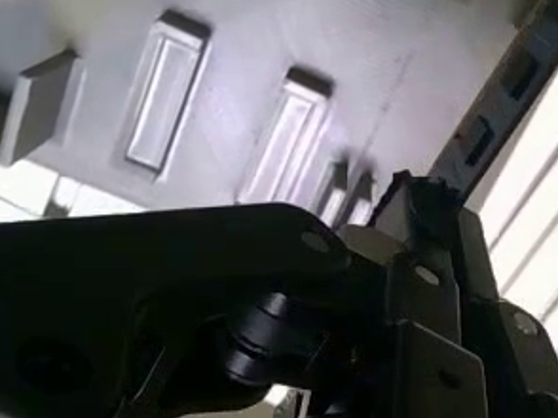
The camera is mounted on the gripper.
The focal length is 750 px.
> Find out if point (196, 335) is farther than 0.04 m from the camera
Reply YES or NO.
YES
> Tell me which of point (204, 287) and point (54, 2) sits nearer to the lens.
That would be point (204, 287).
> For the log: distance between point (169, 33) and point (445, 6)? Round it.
They're about 0.10 m apart.
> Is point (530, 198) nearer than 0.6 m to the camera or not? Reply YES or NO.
YES
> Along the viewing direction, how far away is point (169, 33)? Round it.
Looks like 0.27 m.
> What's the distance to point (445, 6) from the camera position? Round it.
0.26 m.
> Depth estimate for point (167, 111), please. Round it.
Point (167, 111) sits about 0.28 m away.
